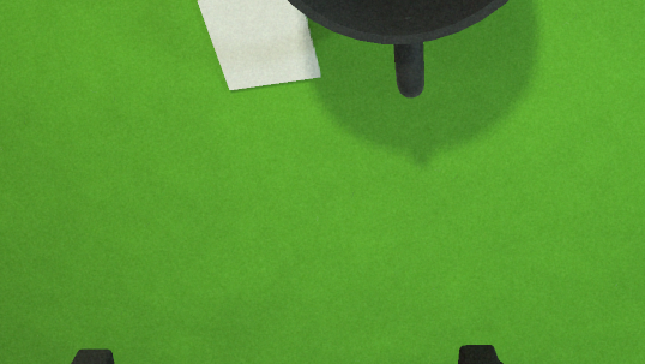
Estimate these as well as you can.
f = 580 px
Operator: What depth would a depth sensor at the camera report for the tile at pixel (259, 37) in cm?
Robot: 27.3
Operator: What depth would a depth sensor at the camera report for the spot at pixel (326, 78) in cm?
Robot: 28.6
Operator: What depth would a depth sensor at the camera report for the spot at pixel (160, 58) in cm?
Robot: 28.9
